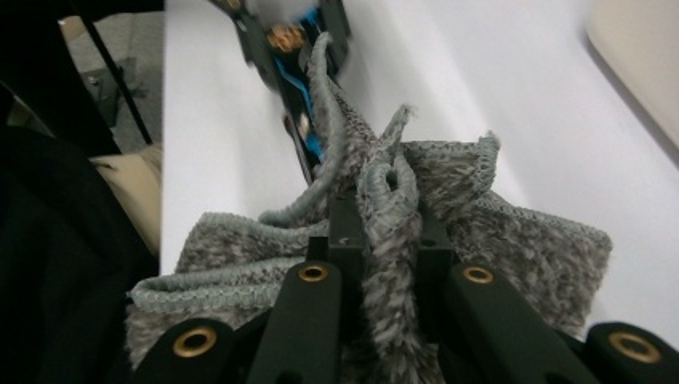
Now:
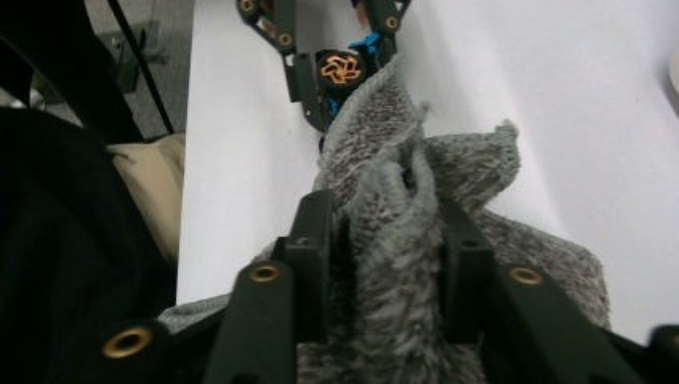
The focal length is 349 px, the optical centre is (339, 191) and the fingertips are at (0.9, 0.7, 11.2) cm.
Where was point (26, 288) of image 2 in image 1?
[16, 283]
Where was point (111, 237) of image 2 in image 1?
[97, 235]
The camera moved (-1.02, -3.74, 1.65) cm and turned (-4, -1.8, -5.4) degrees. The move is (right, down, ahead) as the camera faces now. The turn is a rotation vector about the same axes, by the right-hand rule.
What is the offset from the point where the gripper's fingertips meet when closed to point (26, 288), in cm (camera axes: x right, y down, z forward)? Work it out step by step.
Match in image 1: (16, 283)
Lens distortion: small
With the camera's turn undone = (16, 283) rotated by (4, 1.8, 5.4) degrees = (34, 226)
Disparity in y = 226 - 288 = -62 px
Pixels from centre = 226 - 191 = 35 px
Depth = (focal length * move down - pixels from centre * move ahead) / disparity = (349 * (-3.74) - 35 * 1.65) / (-62) = (-1305.26 - 57.75) / (-62) = -1363.01 / (-62) = 22.0 cm
Right of the camera ≈ -19.9 cm
Down from the camera ≈ 6.2 cm
From the fingertips = (right, down, depth) - fingertips = (-19.9, 6.2, 22.0) - (0.9, 0.7, 11.2) = (-20.8, 5.5, 10.8) cm
Between the fingers? no
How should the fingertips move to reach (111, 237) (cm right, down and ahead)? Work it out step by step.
Match in image 1: (97, 235)
Lens distortion: small
With the camera's turn undone = (97, 235) rotated by (4, 1.8, 5.4) degrees = (112, 188)
Disparity in y = 188 - 237 = -49 px
Pixels from centre = 188 - 191 = -3 px
Depth = (focal length * move down - pixels from centre * move ahead) / disparity = (349 * (-3.74) - (-3) * 1.65) / (-49) = (-1305.26 - (-4.95)) / (-49) = -1300.31 / (-49) = 26.5 cm
Right of the camera ≈ -17.5 cm
Down from the camera ≈ 3.5 cm
From the fingertips = (right, down, depth) - fingertips = (-17.5, 3.5, 26.5) - (0.9, 0.7, 11.2) = (-18.4, 2.8, 15.3) cm
Between the fingers? no
